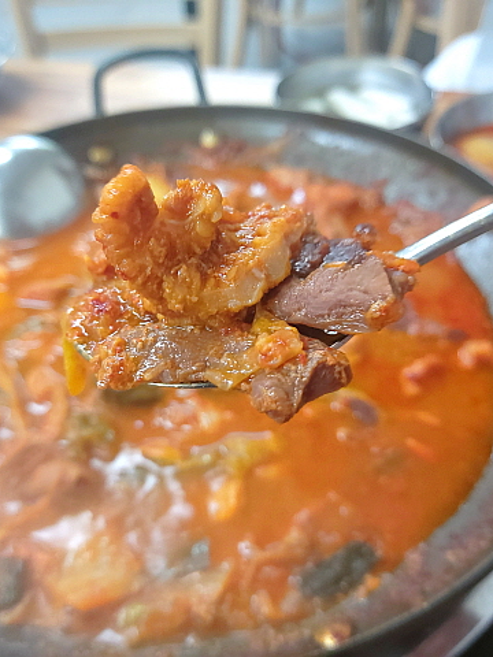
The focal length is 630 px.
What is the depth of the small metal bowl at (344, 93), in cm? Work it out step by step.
Edge pixels: (284, 76), (431, 107)
True size ≈ 11.0 cm
Size in pixels = √((431 - 284)² + (107 - 76)²) = 150 px
Depth = focal length × true size / size in pixels = 630 × 11.0 / 150 = 46.2 cm
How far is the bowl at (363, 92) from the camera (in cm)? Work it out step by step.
Edge pixels: (284, 77), (432, 107)
True size ≈ 11.0 cm
Size in pixels = √((432 - 284)² + (107 - 77)²) = 151 px
Depth = focal length × true size / size in pixels = 630 × 11.0 / 151 = 45.9 cm
